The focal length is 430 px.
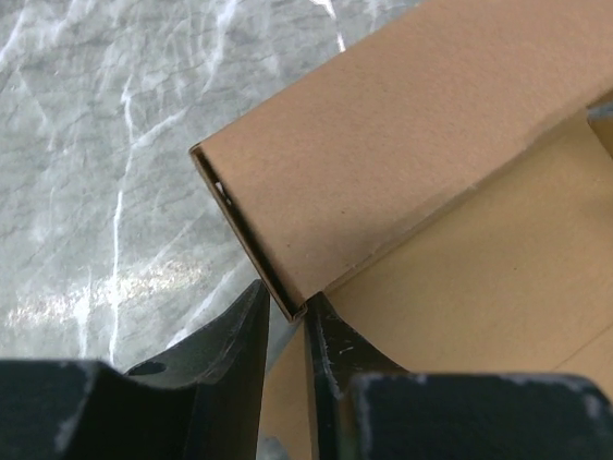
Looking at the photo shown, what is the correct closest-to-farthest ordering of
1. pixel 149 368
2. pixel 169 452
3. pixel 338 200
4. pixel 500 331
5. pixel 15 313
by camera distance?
pixel 169 452, pixel 149 368, pixel 338 200, pixel 15 313, pixel 500 331

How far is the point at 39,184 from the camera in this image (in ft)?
0.601

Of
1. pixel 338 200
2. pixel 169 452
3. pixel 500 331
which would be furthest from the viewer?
pixel 500 331

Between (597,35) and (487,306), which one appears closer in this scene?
(597,35)

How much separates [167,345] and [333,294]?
0.250 ft

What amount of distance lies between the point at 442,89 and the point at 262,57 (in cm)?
12.6

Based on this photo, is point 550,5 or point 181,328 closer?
point 550,5

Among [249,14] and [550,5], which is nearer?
[550,5]

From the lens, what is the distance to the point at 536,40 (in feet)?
0.365

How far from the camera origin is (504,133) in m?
0.107

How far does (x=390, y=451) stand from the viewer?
30 millimetres

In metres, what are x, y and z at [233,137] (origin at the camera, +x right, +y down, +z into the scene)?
(-0.018, -0.023, 0.107)

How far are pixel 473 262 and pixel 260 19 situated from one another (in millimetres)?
158

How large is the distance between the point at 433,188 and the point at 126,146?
0.145 m

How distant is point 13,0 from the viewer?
0.635 ft

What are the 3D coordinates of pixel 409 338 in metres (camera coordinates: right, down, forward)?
(0.048, 0.050, 0.197)

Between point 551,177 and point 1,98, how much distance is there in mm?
260

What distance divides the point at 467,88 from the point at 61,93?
6.85 inches

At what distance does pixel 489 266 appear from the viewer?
0.673 feet

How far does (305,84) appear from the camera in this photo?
0.109m

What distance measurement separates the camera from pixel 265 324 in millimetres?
127

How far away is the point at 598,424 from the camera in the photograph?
0.031m

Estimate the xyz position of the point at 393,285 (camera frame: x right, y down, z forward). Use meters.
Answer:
(0.041, 0.026, 0.199)
